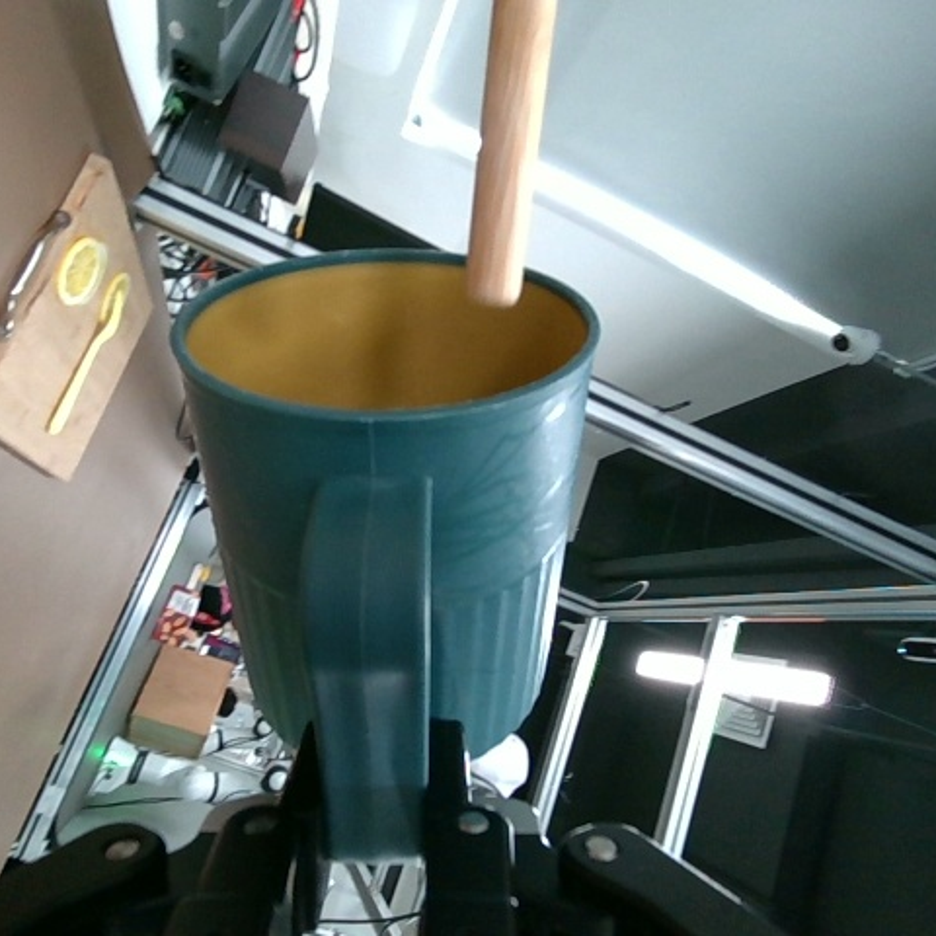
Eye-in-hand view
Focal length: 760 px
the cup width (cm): 7
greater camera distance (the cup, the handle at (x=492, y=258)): handle
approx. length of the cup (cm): 11
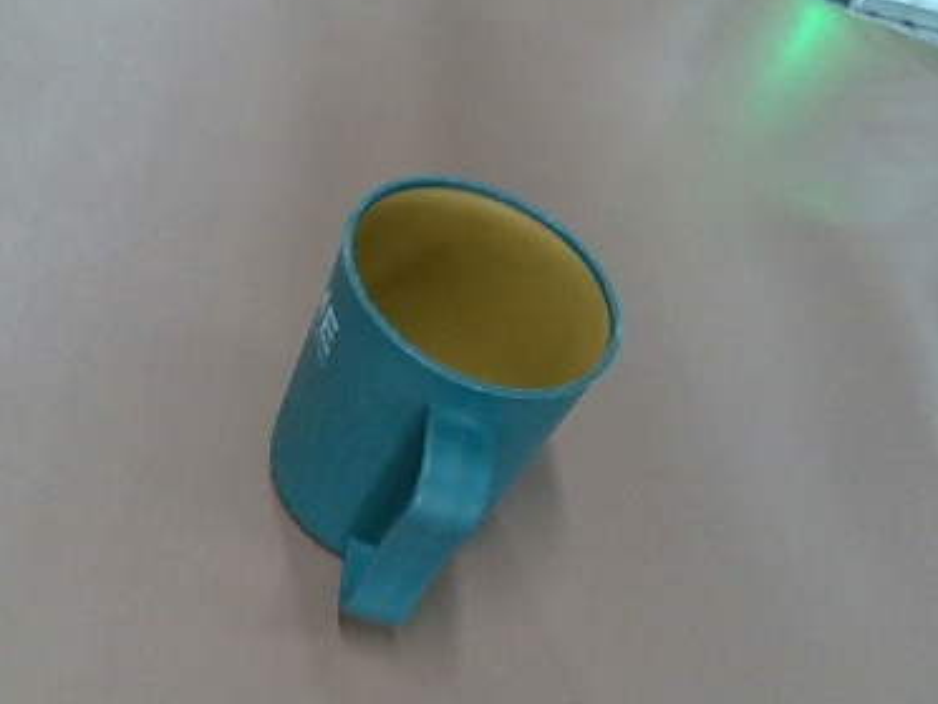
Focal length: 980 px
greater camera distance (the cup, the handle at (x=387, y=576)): cup
